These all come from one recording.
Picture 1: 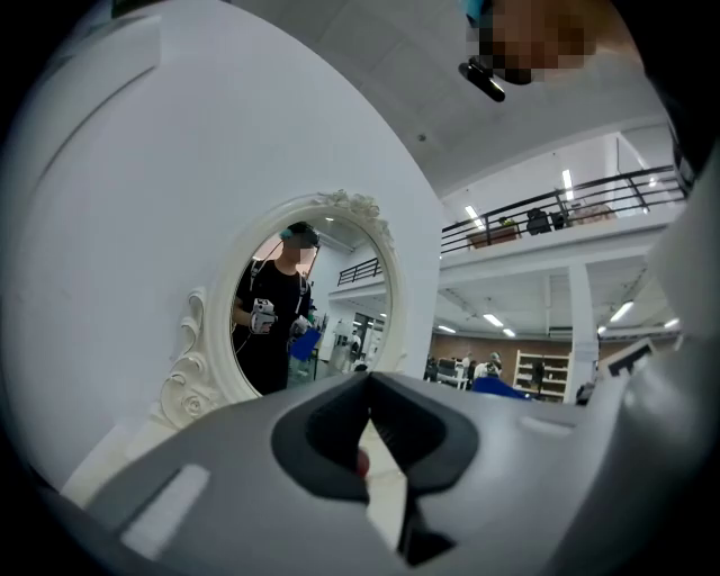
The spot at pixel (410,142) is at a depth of 323.7 cm.
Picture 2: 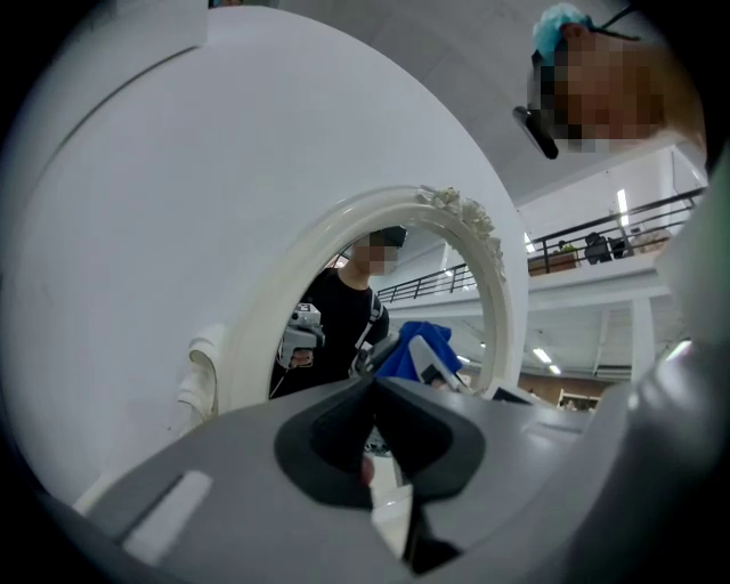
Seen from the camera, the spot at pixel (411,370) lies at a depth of 21.3 cm.
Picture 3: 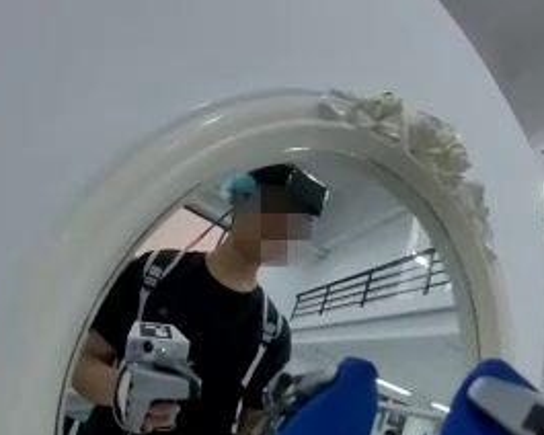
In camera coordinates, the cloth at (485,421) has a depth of 15.0 cm.
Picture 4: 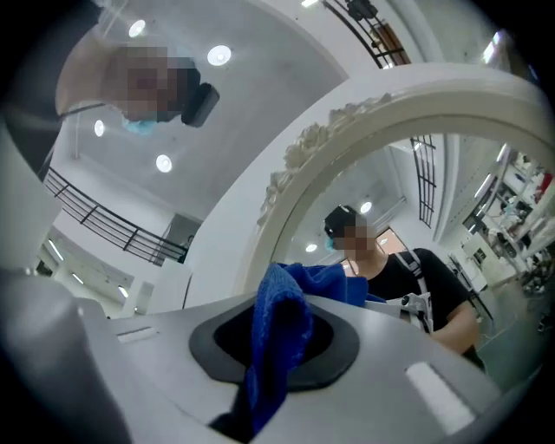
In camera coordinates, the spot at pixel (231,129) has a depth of 283.2 cm.
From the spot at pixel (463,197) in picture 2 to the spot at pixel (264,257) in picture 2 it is 36.9 cm.
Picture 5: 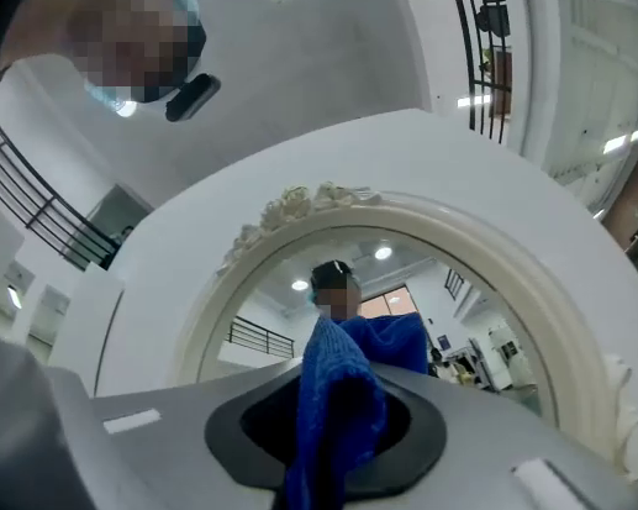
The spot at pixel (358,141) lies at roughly 51.2 cm from the camera.
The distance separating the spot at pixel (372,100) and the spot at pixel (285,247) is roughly 417.7 cm.
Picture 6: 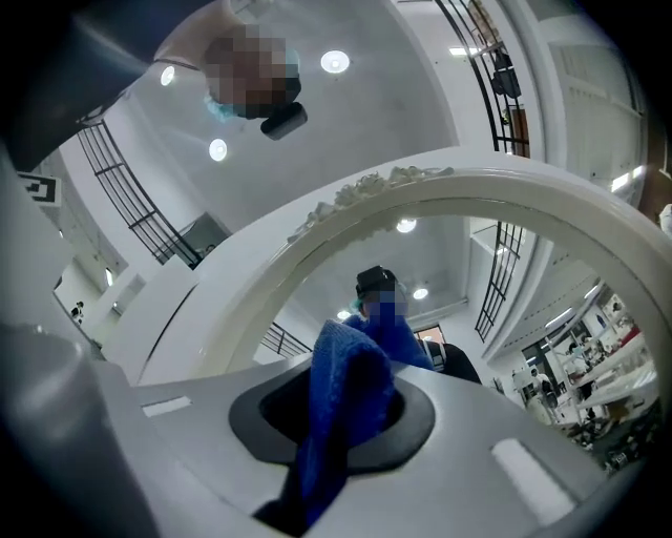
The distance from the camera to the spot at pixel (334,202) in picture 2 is 20.2 cm.
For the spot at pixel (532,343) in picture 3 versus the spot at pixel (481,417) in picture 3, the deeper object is the spot at pixel (532,343) in picture 3.
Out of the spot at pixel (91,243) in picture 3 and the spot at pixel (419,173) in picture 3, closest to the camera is the spot at pixel (91,243) in picture 3.
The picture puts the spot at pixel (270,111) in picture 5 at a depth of 294.3 cm.
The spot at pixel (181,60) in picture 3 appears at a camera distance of 27.2 cm.
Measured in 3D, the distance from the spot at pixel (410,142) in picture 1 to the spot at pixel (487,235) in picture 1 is 290.0 cm.
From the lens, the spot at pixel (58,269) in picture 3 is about 17.6 cm away.
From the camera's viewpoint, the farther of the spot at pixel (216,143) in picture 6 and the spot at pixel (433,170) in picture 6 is the spot at pixel (216,143) in picture 6.
